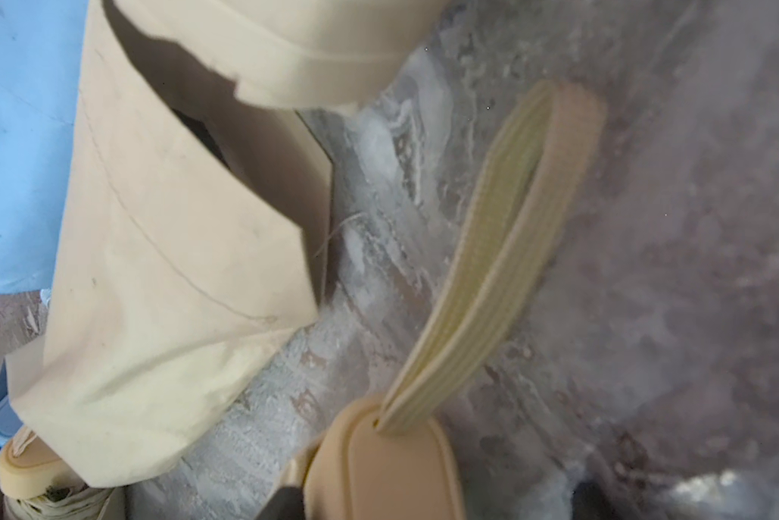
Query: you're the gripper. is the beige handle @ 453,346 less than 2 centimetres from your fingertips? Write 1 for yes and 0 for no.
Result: 0
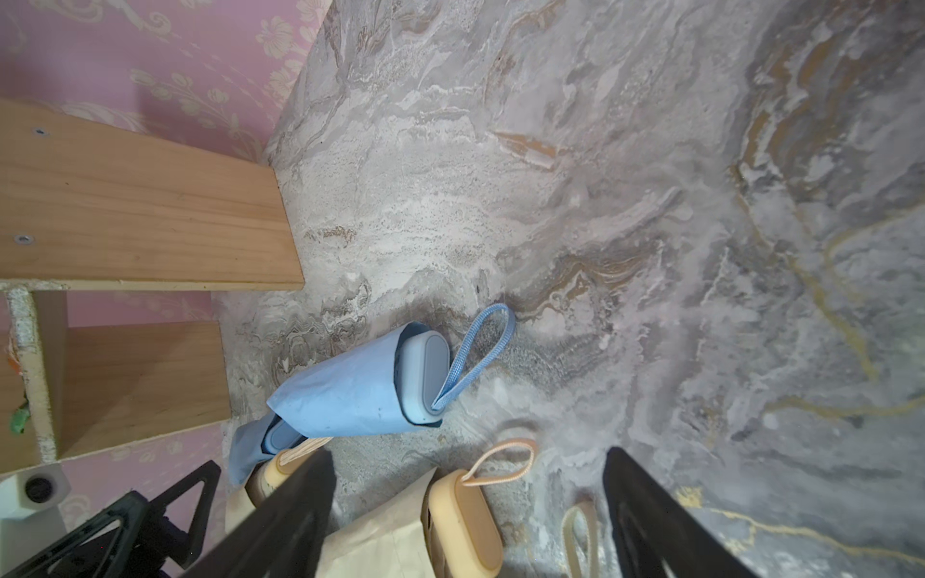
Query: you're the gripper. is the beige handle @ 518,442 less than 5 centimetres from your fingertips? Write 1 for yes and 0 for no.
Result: 0
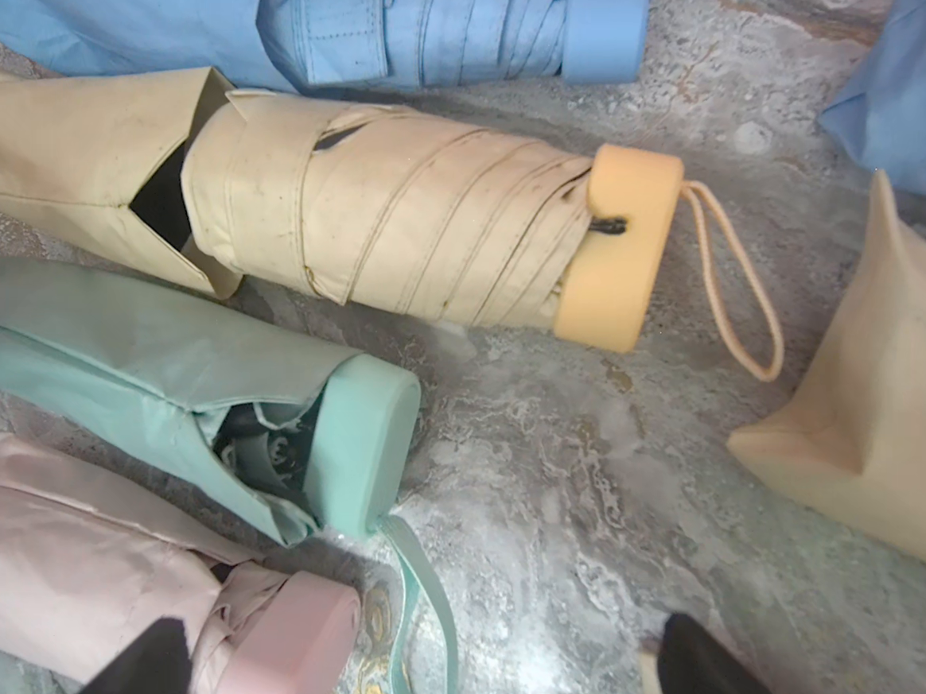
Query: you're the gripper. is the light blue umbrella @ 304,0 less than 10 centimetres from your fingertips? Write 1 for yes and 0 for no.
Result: 0
